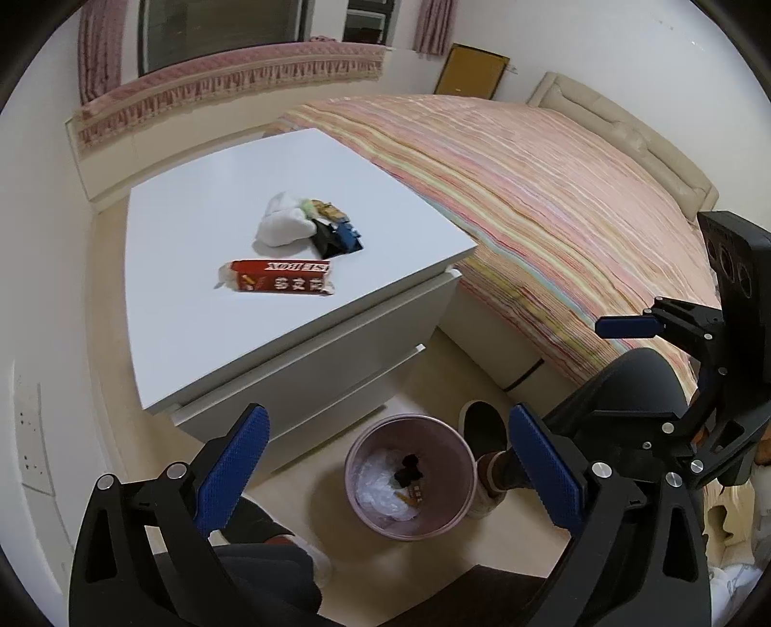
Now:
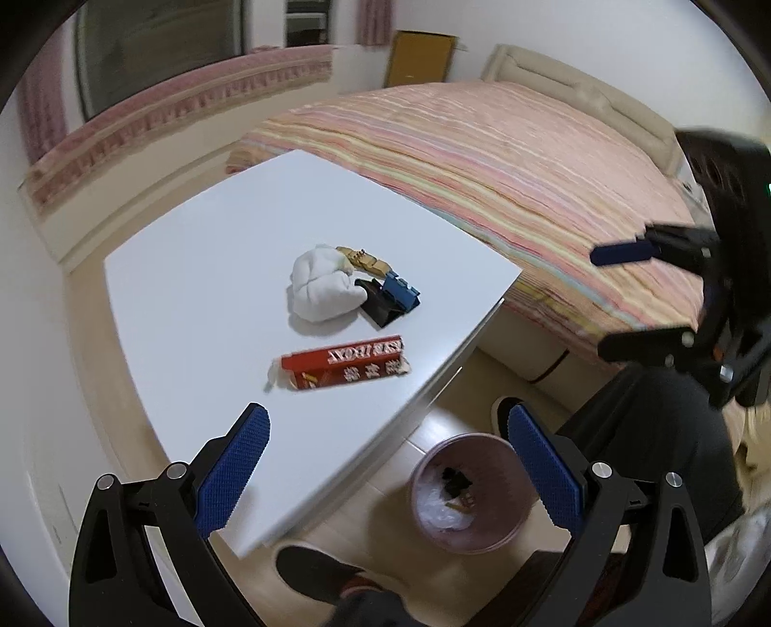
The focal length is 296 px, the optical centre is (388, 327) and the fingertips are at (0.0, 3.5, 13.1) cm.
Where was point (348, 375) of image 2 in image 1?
[278, 284]
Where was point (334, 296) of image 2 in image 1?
[286, 223]
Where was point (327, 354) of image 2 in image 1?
[267, 264]
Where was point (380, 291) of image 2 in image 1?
[332, 233]
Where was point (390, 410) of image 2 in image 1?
[305, 319]
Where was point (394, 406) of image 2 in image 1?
[309, 317]
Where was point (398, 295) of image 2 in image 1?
[342, 236]
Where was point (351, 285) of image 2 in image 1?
[302, 217]
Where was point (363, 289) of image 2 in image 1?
[312, 223]
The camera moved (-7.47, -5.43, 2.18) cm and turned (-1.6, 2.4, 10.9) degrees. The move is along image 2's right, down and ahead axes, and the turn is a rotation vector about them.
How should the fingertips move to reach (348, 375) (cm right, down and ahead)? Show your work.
Same point in image 1: (278, 284)
Lens distortion: too large to triangulate
Estimated depth ~ 19.5 cm
Right of the camera = (x - centre x) * depth / focal length = (348 - 388) * 19.5 / 296 = -2.6 cm
Down from the camera = (y - centre y) * depth / focal length = (375 - 327) * 19.5 / 296 = 3.2 cm
Offset = (right, down, depth) - fingertips = (-2.6, 3.2, 19.5) - (0.0, 3.5, 13.1) = (-2.6, -0.3, 6.4) cm
Is that point where the fingertips would close? no
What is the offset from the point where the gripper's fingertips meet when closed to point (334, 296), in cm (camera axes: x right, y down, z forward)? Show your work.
Same point in image 1: (286, 223)
Lens distortion: too large to triangulate
Estimated depth ~ 20.5 cm
Right of the camera = (x - centre x) * depth / focal length = (334 - 388) * 20.5 / 296 = -3.7 cm
Down from the camera = (y - centre y) * depth / focal length = (296 - 327) * 20.5 / 296 = -2.1 cm
Offset = (right, down, depth) - fingertips = (-3.7, -2.1, 20.5) - (0.0, 3.5, 13.1) = (-3.7, -5.6, 7.4) cm
Is that point where the fingertips would close? no
